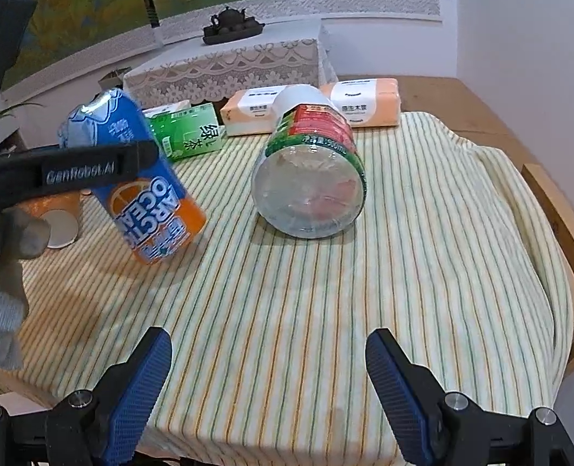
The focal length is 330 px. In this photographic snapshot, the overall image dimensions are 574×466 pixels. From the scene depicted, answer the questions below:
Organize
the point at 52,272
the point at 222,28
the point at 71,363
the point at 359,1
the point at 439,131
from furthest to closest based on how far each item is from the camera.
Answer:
the point at 359,1 > the point at 222,28 > the point at 439,131 > the point at 52,272 > the point at 71,363

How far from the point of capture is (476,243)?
0.810 feet

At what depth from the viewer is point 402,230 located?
0.873ft

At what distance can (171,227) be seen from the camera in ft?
0.76

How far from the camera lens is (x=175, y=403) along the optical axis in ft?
0.58

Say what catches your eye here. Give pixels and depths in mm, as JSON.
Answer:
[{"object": "green-labelled bottle", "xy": [309, 173], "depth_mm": 228}]

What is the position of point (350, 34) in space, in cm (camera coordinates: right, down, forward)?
(33.4, -101.2, 146.8)

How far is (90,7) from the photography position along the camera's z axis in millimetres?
1358

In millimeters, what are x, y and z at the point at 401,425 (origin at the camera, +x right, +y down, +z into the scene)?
(33, 54, 80)

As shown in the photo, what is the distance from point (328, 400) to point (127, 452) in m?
0.13

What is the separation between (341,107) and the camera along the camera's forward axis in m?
0.39

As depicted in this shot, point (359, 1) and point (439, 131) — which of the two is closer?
point (439, 131)

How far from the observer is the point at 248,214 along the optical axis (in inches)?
12.10

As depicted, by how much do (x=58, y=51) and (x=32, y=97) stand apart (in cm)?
48.3

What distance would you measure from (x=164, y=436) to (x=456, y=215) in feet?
0.95

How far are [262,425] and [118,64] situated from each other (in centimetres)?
208.4

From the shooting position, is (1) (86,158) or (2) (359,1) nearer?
(1) (86,158)

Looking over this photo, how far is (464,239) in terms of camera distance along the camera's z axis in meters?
0.25
